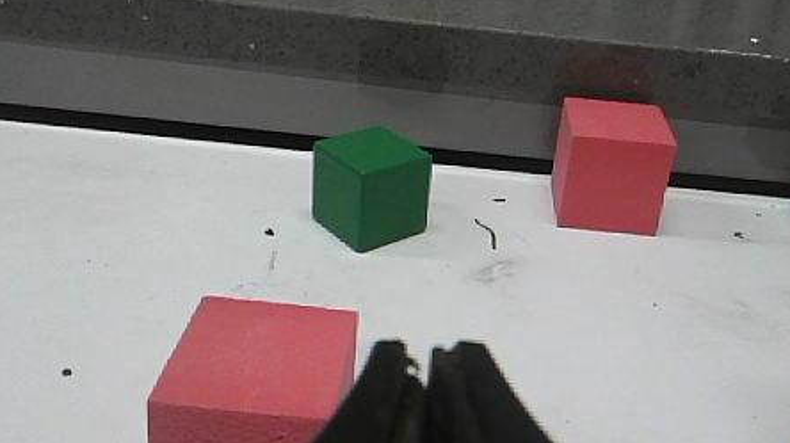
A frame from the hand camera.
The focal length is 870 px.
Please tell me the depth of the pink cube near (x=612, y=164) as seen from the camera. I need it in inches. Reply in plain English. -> The z-distance from the camera to the pink cube near (x=612, y=164) is 19.6 inches.
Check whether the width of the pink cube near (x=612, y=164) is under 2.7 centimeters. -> No.
